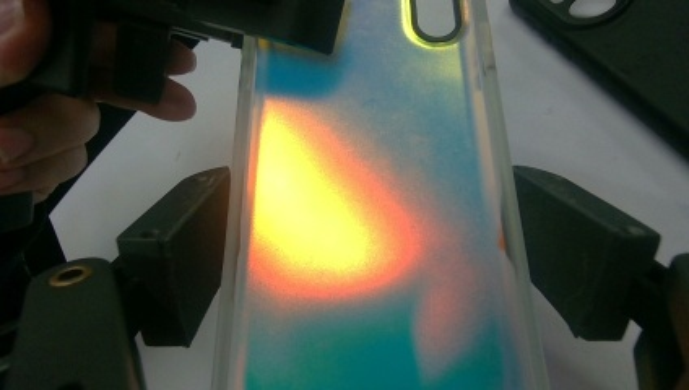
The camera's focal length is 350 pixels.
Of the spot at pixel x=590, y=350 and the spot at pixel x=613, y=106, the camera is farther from the spot at pixel x=613, y=106.
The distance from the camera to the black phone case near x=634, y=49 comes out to 5.6 in.
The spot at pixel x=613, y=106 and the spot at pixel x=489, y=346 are 4.9 in apart.
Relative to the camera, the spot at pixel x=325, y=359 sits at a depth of 3.0 in.
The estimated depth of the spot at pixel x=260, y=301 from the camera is 3.2 in.
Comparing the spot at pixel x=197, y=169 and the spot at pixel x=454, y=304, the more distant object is the spot at pixel x=197, y=169.
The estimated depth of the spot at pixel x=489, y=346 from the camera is 3.0 in.
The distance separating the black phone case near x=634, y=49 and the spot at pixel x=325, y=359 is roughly 6.6 in.
